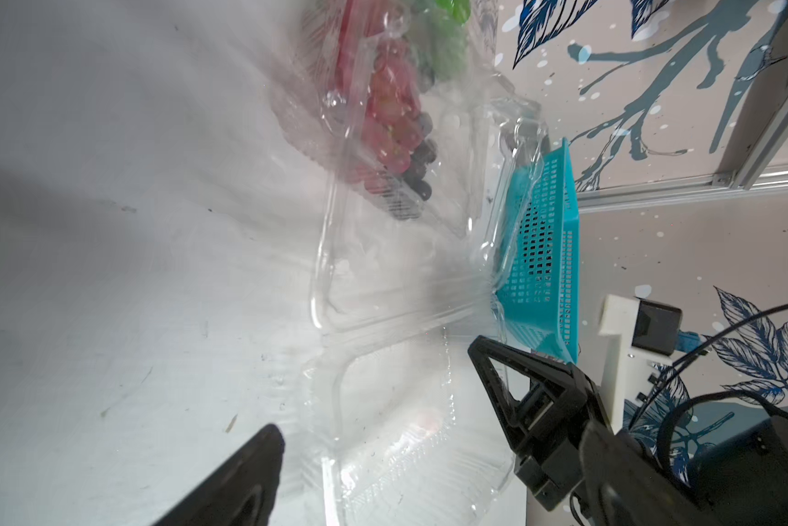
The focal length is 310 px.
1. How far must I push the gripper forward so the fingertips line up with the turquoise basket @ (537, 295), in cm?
About 32.6 centimetres
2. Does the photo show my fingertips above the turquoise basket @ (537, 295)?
No
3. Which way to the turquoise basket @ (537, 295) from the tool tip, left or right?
Right
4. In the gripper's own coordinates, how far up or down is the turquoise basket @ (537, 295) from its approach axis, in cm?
Down 16.1 centimetres
